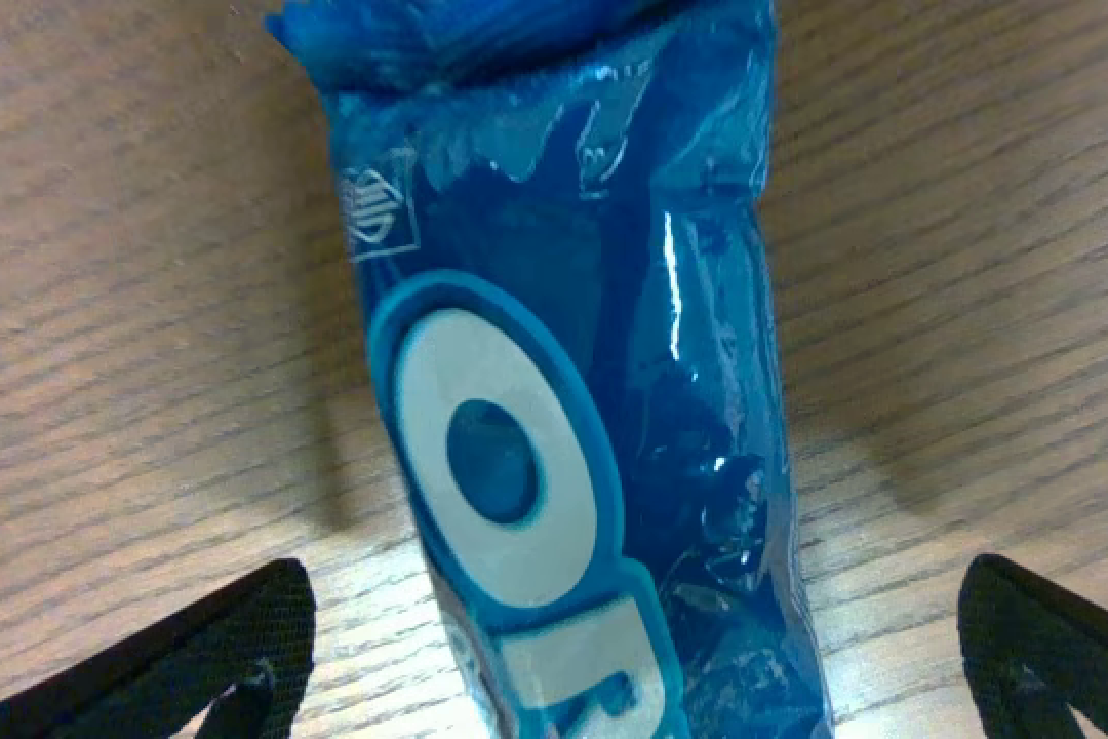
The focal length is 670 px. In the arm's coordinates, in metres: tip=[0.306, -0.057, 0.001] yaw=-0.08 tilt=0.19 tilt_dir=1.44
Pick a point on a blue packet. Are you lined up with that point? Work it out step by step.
Blue packet: at (548, 124)
Where the gripper would land: (626, 556)
Error right in the image ≈ -0.008 m
Error up in the image ≈ 0.063 m
Image right, in the arm's axes = (cos(yaw), sin(yaw)) = (cos(-0.08), sin(-0.08)) = (0.997, -0.080)
Image up, in the arm's axes = (-sin(yaw), cos(yaw)) = (0.080, 0.997)
Move = error right × image right + error up × image up = -0.008 × (0.997, -0.080) + 0.063 × (0.080, 0.997) = (-0.003, 0.063) m
Target = tip + move = (0.306, -0.057) + (-0.003, 0.063) = (0.303, 0.006) m
Length of the move = √((-0.003)² + 0.063²) = 0.063 m
Lined up (within 0.02 m)? 0.063 ≥ 0.02, so no
